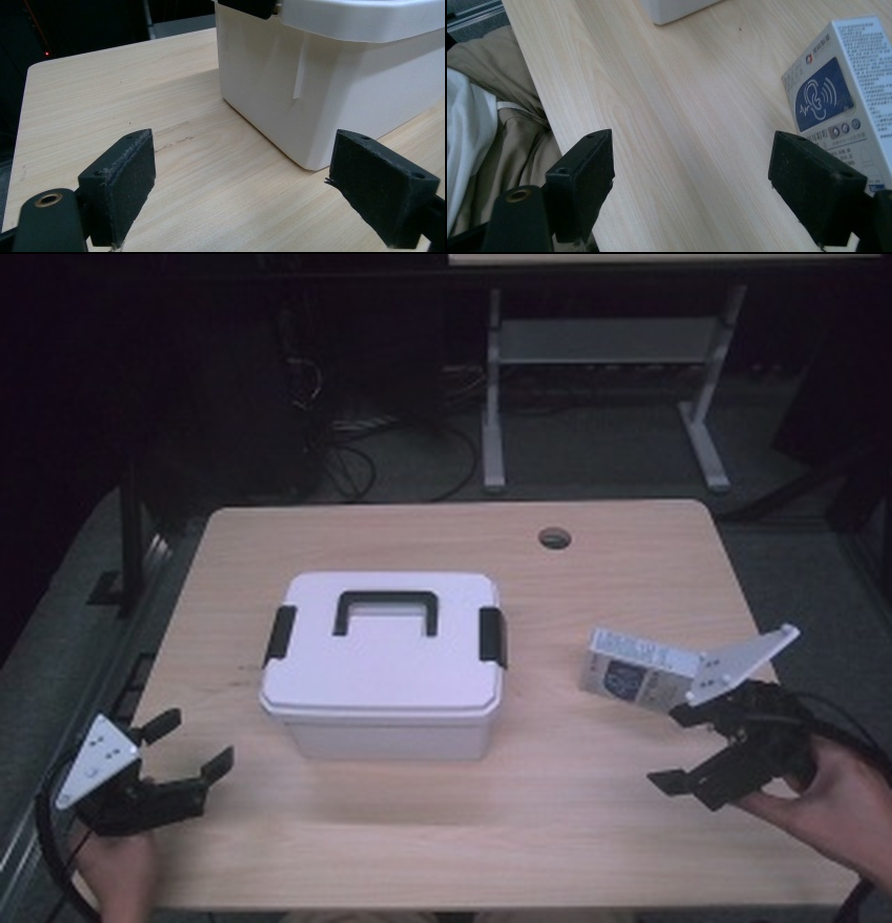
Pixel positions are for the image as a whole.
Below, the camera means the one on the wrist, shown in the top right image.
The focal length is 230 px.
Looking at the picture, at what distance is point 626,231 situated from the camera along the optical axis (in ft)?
0.70

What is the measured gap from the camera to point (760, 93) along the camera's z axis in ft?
0.82

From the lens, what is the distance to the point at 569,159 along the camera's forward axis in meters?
0.07

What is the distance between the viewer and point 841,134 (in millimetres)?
175

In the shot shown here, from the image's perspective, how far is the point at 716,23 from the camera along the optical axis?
27.3 cm

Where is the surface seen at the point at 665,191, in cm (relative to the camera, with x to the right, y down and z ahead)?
(-0.3, 6.4, 22.3)

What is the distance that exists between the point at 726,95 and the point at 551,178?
21.3 cm

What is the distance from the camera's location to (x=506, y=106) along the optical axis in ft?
1.07

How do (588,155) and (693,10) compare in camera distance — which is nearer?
(588,155)

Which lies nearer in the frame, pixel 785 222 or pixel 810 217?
pixel 810 217

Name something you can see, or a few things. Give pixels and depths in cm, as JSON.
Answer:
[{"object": "carton", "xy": [841, 99], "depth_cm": 17.0}]

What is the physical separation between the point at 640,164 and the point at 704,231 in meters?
0.09

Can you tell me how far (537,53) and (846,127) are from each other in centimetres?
31.4

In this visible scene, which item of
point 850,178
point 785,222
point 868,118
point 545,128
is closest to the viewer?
point 850,178

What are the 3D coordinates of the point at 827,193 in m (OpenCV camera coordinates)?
(0.047, 0.020, 0.067)

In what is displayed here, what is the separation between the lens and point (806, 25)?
0.27 m

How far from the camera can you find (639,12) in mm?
281

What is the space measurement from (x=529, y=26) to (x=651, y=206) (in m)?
0.26
